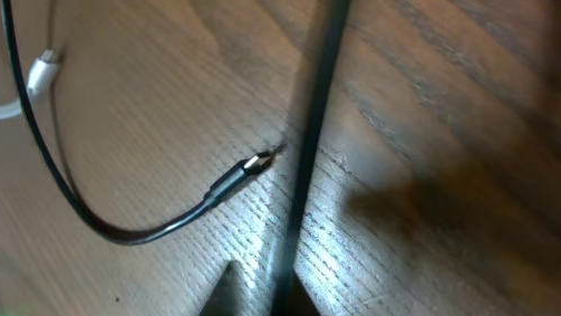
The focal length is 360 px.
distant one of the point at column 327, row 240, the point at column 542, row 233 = the point at column 327, row 240
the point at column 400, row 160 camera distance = 11.1 cm
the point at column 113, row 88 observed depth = 16.1 cm
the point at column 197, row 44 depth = 13.8 cm
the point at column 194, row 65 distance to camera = 14.0 cm
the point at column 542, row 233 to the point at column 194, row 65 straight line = 12.2 cm
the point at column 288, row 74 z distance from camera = 12.3 cm
